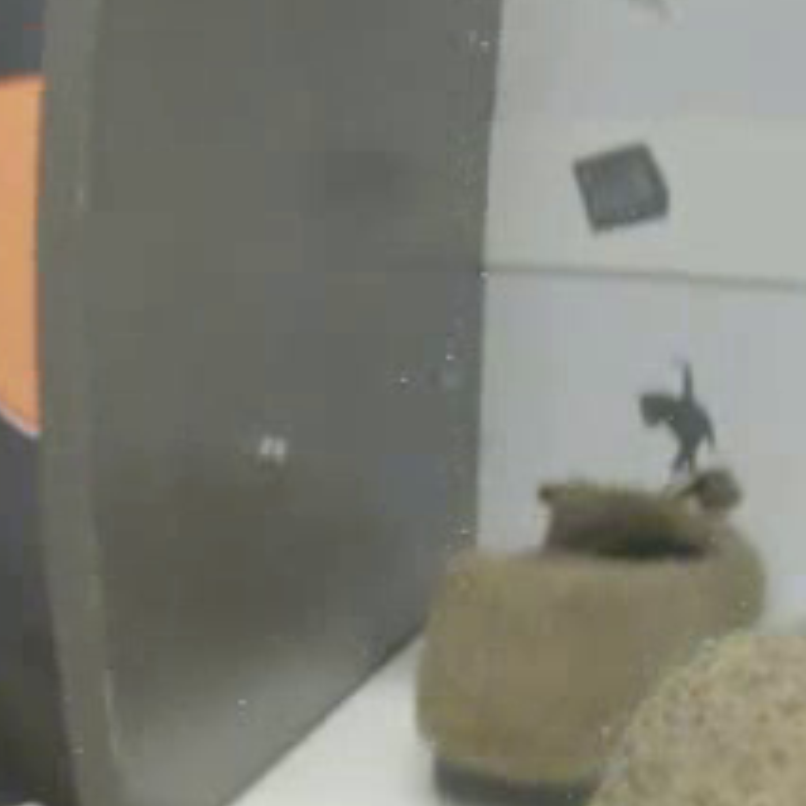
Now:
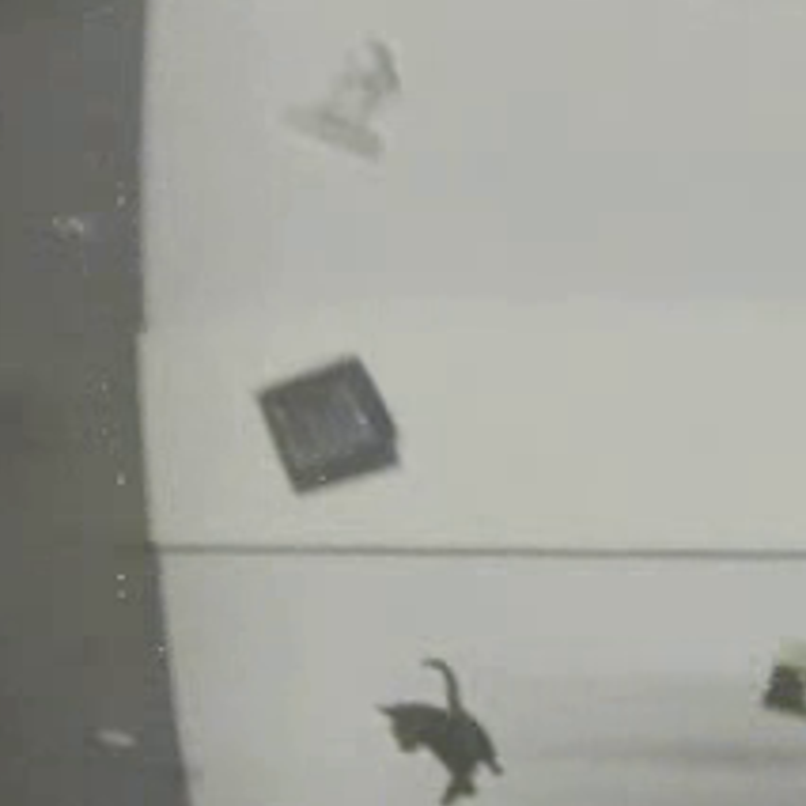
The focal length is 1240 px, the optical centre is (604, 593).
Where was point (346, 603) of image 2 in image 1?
[620, 311]
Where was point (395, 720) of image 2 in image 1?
[645, 404]
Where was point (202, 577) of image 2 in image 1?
[518, 288]
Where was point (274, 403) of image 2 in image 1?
[584, 170]
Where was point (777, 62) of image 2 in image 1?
out of view
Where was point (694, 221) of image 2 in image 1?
out of view
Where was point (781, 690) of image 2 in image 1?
out of view
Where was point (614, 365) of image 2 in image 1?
out of view
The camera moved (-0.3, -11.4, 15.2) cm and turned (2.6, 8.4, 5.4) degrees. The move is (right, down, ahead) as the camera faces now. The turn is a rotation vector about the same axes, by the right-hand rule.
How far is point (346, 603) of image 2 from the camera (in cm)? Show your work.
Match in image 1: (620, 311)
Lens distortion: too large to triangulate
Estimated depth ≈ 37.3 cm
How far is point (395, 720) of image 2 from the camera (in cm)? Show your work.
Match in image 1: (645, 404)
Lens distortion: too large to triangulate
Estimated depth ≈ 38.3 cm
